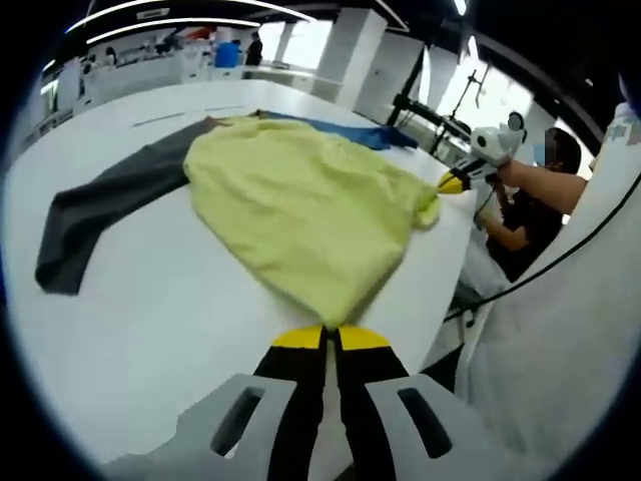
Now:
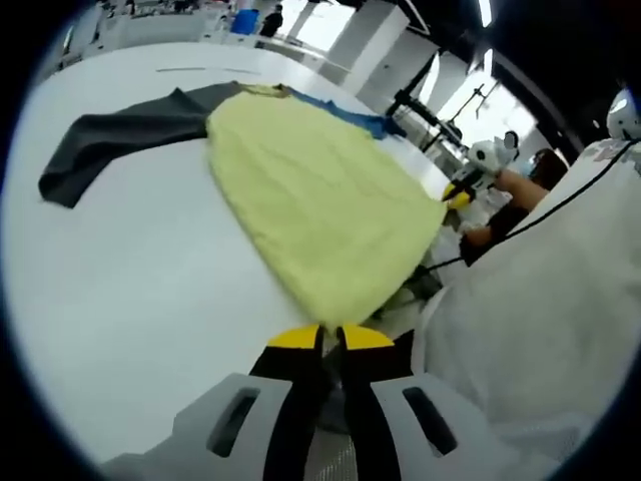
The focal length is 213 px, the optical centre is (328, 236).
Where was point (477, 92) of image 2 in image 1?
[471, 80]
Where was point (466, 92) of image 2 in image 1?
[460, 82]
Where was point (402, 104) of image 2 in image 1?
[402, 109]
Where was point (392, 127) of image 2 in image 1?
[398, 138]
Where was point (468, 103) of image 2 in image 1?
[465, 93]
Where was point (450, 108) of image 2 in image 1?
[448, 102]
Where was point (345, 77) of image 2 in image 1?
[338, 92]
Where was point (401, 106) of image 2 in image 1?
[402, 112]
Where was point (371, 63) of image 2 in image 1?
[361, 73]
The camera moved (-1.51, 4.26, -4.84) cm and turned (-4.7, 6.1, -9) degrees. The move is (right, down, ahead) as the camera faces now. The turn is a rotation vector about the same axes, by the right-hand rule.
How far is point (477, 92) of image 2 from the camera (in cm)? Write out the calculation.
In image 1: (471, 80)
Lens distortion: too large to triangulate
Depth: about 113.2 cm
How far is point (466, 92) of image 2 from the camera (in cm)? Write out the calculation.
In image 1: (460, 82)
Lens distortion: too large to triangulate
Depth: about 289.0 cm
